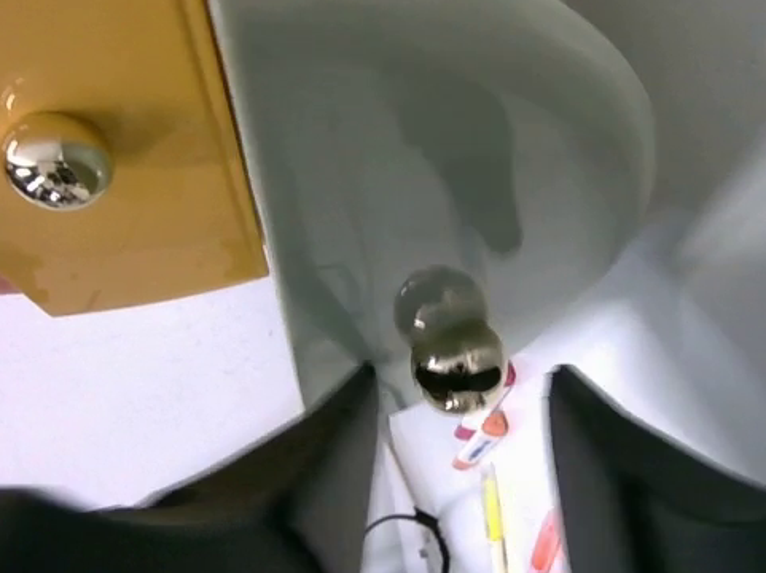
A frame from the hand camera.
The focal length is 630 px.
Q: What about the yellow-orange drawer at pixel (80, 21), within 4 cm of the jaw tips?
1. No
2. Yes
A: 1
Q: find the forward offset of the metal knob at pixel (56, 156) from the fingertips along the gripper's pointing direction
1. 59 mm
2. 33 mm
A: 2
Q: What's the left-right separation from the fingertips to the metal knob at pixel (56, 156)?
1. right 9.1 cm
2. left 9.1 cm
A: 2
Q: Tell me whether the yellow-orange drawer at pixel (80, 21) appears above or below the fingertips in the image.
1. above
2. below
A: 1
